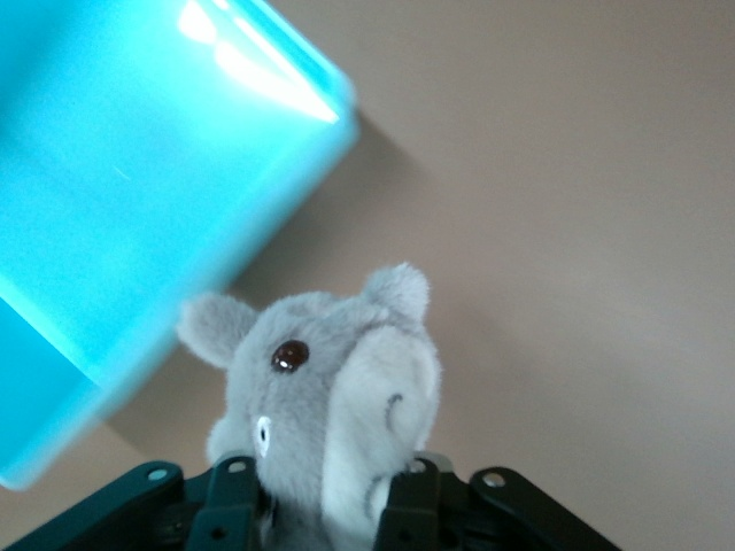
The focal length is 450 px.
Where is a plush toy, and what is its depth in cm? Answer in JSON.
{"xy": [333, 375], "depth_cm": 11.5}
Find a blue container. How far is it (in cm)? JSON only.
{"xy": [169, 126], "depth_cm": 32.6}
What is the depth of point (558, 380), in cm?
32.7
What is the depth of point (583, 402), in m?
0.33
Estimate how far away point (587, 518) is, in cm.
34.4
